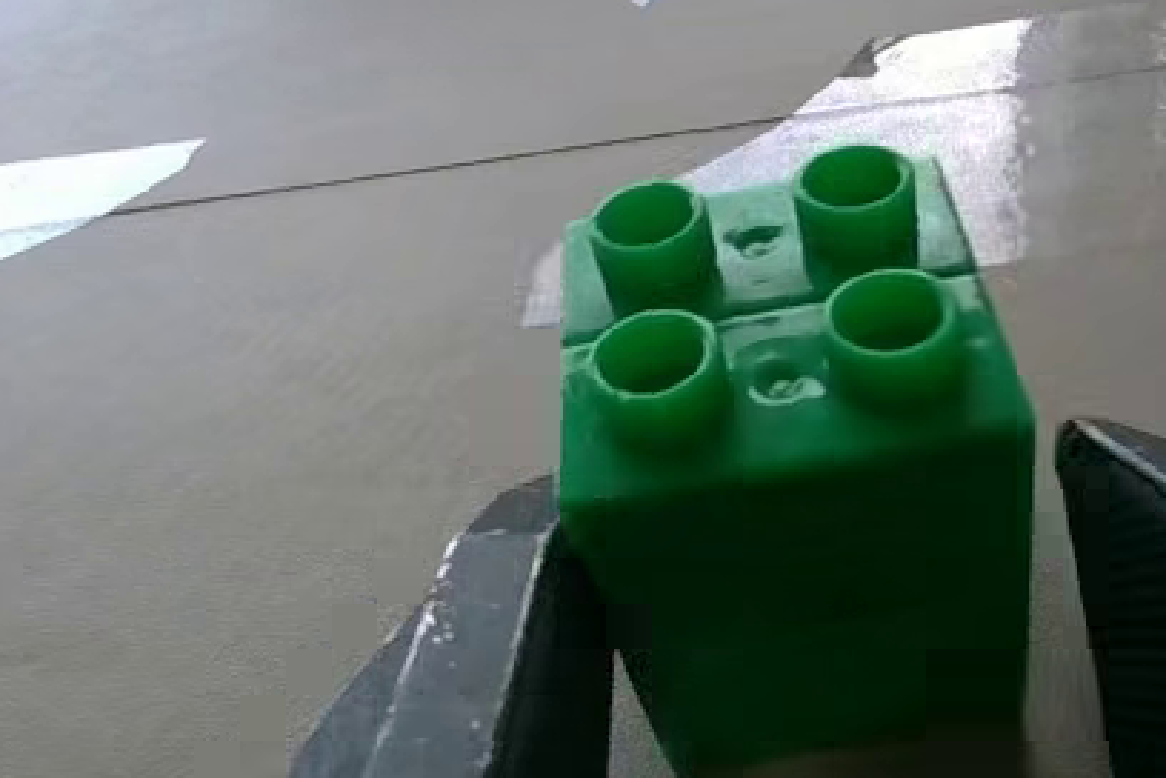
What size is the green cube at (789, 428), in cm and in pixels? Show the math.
Actual size ~ 4.7 cm
Edges: (737, 189), (857, 742)
Size in pixels = sqrt((857 - 737)**2 + (742 - 189)**2) = 566 px
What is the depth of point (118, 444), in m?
0.14
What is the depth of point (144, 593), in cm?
11.7
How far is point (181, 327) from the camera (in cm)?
15.2
